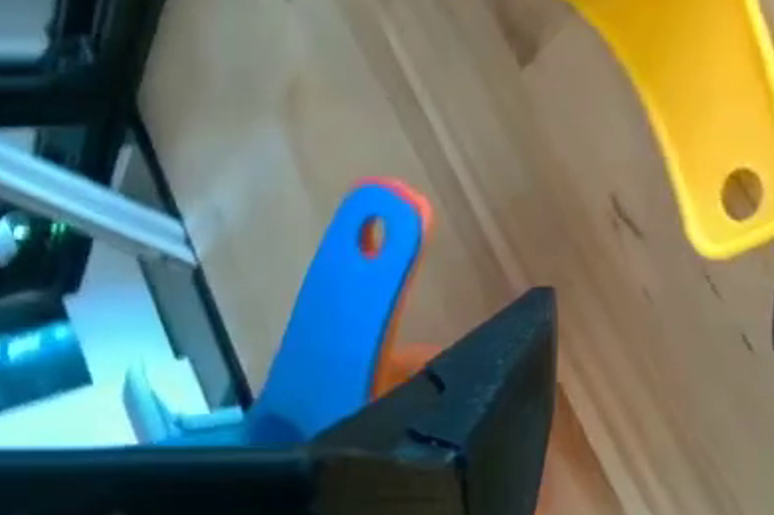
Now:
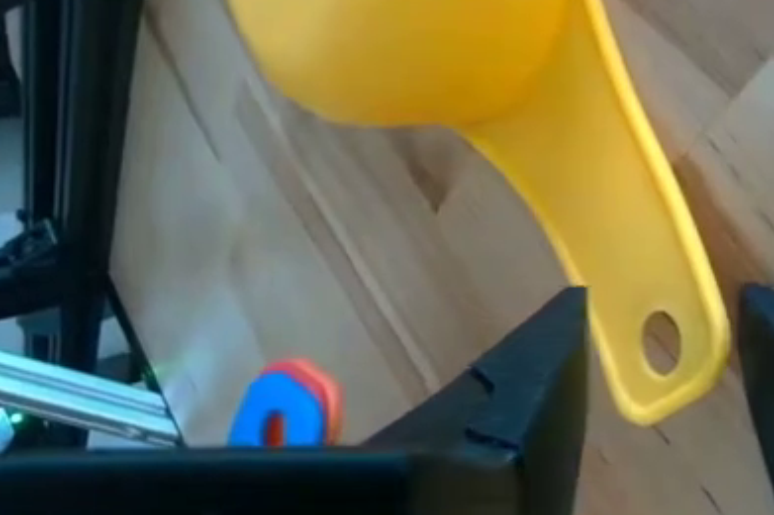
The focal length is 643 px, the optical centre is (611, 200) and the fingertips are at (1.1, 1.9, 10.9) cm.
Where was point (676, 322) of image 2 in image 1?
[760, 177]
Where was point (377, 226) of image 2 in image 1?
[456, 77]
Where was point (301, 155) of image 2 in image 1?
[384, 2]
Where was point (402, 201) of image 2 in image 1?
[488, 55]
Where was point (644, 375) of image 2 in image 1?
[721, 220]
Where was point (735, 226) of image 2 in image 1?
out of view
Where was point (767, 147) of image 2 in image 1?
out of view
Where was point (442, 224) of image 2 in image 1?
[527, 81]
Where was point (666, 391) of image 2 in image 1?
[740, 233]
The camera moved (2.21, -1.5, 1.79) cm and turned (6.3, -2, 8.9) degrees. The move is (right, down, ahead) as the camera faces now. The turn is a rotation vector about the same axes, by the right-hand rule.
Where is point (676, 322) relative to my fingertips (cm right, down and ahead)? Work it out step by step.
Match in image 1: (760, 177)
Lens distortion: small
With the camera's turn undone = (760, 177) rotated by (-6.3, 2, -8.9) degrees = (784, 223)
Disparity in x = 784 − 676 = 108 px
Pixels from centre = 784 − 611 = 173 px
Depth = (focal length × move right − pixels from centre × move ahead) / disparity = (643 × 2.21 − 173 × 1.79) / 108 = (1421.03 − 309.67) / 108 = 1111.36 / 108 = 10.3 cm
Right of the camera = (x − centre x) × depth / focal length = (676 − 611) × 10.3 / 643 = 1.0 cm
Down from the camera = (y − centre y) × depth / focal length = (322 − 200) × 10.3 / 643 = 2.0 cm
From the fingertips = (right, down, depth) − fingertips = (1.0, 2.0, 10.3) − (1.1, 1.9, 10.9) = (-0.1, 0.1, -0.6) cm
Would the fingertips close on that exact spot? yes
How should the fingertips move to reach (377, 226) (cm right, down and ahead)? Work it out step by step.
Match in image 1: (456, 77)
Lens distortion: small
With the camera's turn undone = (456, 77) rotated by (-6.3, 2, -8.9) degrees = (470, 173)
Disparity in x = 470 − 377 = 93 px
Pixels from centre = 470 − 611 = -141 px
Depth = (focal length × move right − pixels from centre × move ahead) / disparity = (643 × 2.21 − (-141) × 1.79) / 93 = (1421.03 − (-252.39)) / 93 = 1673.42 / 93 = 18.0 cm
Right of the camera = (x − centre x) × depth / focal length = (377 − 611) × 18.0 / 643 = -6.6 cm
Down from the camera = (y − centre y) × depth / focal length = (226 − 200) × 18.0 / 643 = 0.7 cm
From the fingertips = (right, down, depth) − fingertips = (-6.6, 0.7, 18.0) − (1.1, 1.9, 10.9) = (-7.7, -1.2, 7.1) cm
Would the fingertips close on that exact spot? no
